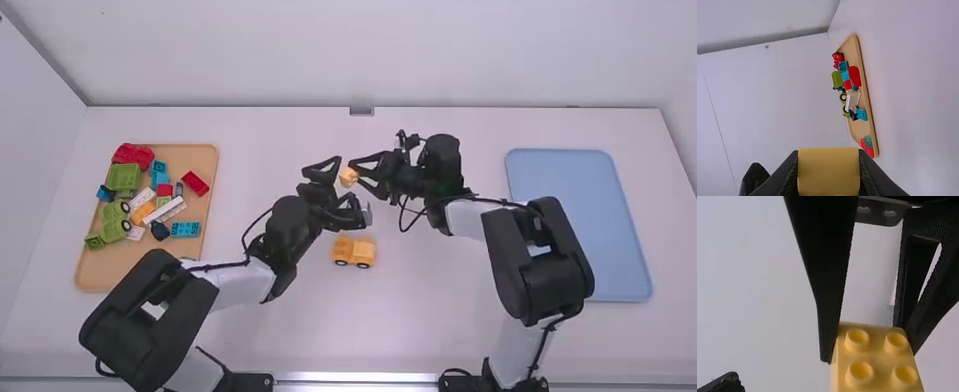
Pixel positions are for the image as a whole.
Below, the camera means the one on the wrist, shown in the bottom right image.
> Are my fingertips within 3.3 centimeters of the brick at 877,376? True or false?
true
